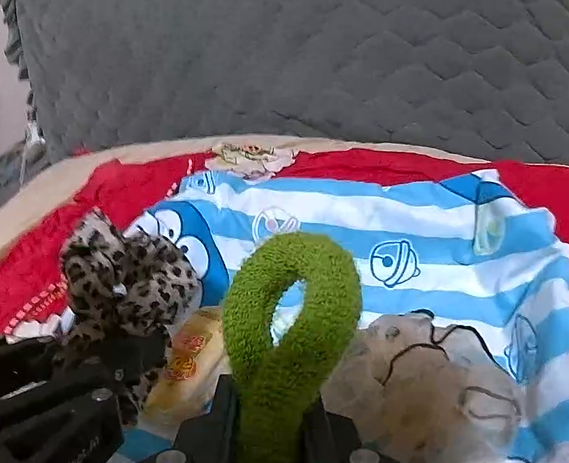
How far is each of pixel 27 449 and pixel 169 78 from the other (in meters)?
0.538

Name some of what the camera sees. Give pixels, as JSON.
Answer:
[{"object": "green fuzzy scrunchie", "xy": [292, 313]}]

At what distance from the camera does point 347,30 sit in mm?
415

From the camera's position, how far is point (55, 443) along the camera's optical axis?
0.243 feet

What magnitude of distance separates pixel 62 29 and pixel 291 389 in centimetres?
70.3

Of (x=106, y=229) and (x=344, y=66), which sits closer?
(x=106, y=229)

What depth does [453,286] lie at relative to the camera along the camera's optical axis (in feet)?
0.774

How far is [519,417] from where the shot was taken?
14.6 cm

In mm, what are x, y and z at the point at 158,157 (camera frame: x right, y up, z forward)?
(-169, 103, 498)

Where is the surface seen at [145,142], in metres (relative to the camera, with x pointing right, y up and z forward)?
(-0.224, 0.151, 0.589)

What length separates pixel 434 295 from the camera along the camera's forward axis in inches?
9.24

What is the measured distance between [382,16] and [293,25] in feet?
0.360

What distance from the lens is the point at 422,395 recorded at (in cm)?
13.9

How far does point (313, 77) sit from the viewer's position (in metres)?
0.459

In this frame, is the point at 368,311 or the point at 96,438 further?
the point at 368,311

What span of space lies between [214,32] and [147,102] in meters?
0.160

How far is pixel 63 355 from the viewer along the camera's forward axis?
0.427ft

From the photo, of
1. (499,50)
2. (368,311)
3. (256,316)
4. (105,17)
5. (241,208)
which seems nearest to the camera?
(256,316)
